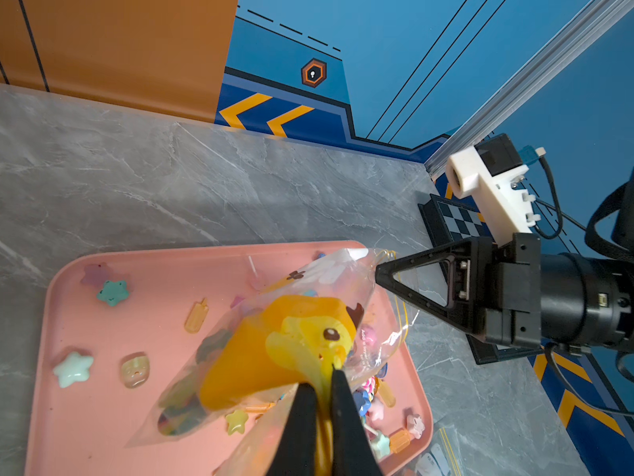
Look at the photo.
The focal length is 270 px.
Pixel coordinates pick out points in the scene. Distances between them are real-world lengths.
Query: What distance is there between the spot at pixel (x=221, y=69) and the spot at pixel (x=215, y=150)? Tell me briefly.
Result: About 10.7 cm.
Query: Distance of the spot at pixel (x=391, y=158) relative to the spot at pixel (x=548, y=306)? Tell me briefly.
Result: I'd say 57.1 cm.
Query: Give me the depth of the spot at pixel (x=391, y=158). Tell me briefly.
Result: I'd say 68.8 cm.
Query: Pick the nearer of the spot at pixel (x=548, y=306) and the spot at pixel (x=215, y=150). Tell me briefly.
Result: The spot at pixel (x=548, y=306) is closest.
